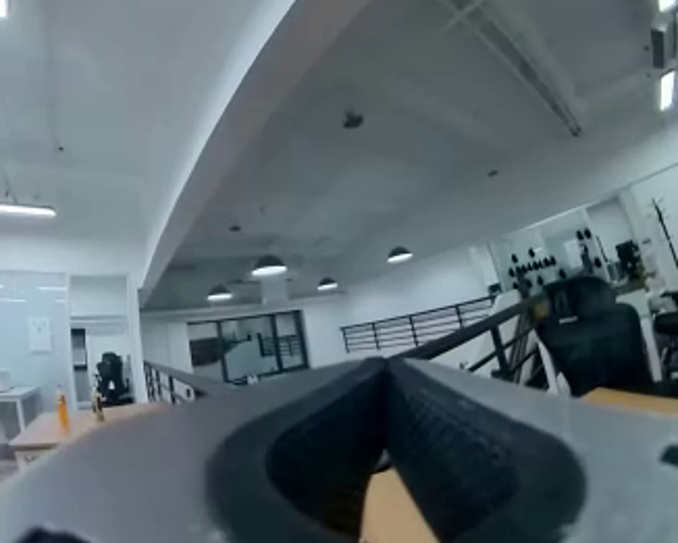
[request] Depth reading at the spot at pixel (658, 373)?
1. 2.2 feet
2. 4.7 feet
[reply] 2
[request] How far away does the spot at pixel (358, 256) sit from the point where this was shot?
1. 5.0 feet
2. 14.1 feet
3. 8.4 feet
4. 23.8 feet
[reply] 4
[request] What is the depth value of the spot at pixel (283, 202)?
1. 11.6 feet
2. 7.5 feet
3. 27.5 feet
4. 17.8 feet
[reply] 4
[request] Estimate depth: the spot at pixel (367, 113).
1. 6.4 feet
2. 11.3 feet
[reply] 2
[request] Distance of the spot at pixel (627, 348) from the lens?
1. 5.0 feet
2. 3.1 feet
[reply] 2
